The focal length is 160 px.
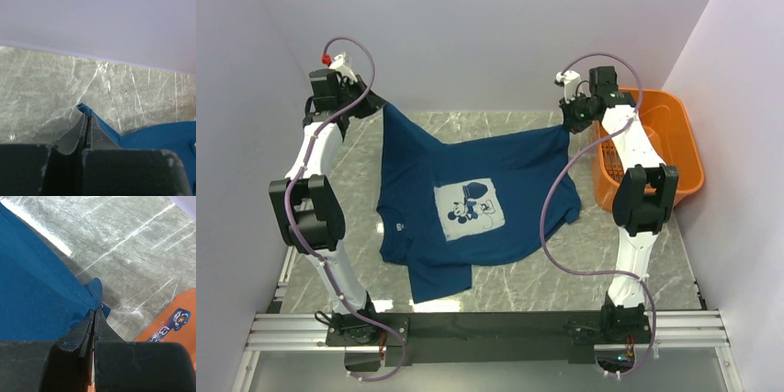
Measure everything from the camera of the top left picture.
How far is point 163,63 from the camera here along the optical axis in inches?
21.73

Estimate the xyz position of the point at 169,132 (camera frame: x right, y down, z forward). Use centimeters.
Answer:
(22.3, 10.5, 49.4)

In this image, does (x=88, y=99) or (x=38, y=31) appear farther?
(x=88, y=99)

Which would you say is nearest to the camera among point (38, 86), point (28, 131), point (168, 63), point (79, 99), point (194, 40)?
point (28, 131)

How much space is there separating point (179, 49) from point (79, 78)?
0.309m

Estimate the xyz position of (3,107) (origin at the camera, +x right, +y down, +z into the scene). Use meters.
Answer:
(-0.184, 0.019, 0.306)

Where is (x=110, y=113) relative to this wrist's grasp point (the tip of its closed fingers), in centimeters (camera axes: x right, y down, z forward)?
(4.0, 2.4, 28.2)

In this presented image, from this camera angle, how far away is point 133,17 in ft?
1.028

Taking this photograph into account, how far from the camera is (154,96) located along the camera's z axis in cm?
53.9

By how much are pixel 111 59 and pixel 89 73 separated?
93mm

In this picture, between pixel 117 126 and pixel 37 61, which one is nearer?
pixel 37 61

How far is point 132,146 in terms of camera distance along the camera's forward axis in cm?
42.7

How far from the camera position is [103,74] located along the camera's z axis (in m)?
0.451

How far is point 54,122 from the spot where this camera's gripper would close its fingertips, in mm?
222

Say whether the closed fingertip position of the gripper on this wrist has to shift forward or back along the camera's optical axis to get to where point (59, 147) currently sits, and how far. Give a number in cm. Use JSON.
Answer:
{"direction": "back", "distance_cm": 7.6}

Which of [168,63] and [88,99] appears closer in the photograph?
[88,99]

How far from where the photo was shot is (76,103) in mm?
389

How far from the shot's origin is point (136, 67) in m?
0.526

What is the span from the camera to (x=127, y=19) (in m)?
0.317

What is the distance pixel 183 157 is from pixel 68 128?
420 mm

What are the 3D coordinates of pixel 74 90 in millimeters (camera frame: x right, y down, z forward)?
(-57, -18, 393)

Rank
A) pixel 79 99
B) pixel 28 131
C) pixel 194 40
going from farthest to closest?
pixel 194 40 > pixel 79 99 > pixel 28 131

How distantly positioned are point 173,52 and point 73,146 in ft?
1.633

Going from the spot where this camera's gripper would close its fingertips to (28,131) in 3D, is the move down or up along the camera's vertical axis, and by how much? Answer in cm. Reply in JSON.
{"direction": "down", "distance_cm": 5.0}

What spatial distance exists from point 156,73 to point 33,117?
438mm

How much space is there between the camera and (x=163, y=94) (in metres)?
0.568

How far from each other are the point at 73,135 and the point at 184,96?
649mm
